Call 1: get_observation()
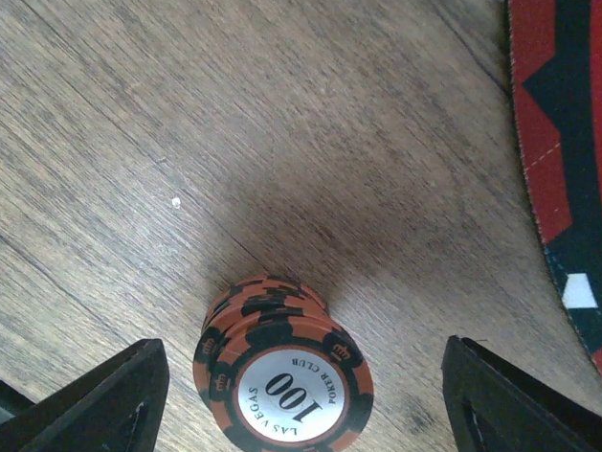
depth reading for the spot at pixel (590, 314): 0.118 meters.
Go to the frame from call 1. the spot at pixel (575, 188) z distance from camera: 0.108 meters.
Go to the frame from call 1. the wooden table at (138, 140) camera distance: 0.109 meters.
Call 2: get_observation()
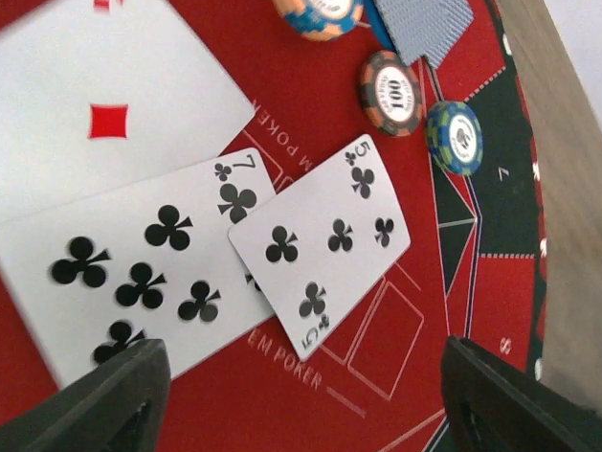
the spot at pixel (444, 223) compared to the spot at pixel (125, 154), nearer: The spot at pixel (125, 154).
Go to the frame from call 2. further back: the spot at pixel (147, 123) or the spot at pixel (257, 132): The spot at pixel (257, 132).
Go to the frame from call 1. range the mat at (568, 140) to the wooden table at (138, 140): 0.124 meters.
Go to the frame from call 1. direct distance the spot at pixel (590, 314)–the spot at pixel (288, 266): 0.097 meters.
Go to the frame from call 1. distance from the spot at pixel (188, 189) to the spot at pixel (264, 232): 0.026 meters.
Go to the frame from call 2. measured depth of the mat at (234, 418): 0.131 meters.
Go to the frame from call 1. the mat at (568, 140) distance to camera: 0.105 meters.
